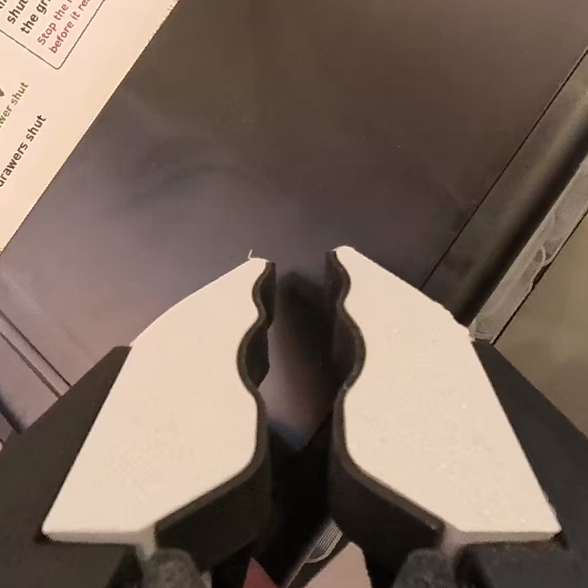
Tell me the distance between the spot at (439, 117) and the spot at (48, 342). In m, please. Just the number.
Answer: 0.15
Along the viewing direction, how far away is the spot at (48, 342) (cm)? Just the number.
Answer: 18
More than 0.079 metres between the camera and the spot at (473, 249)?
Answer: yes
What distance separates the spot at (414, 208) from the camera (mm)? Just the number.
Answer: 140
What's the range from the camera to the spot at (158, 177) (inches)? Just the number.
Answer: 7
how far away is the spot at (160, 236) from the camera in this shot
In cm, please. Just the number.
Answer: 17
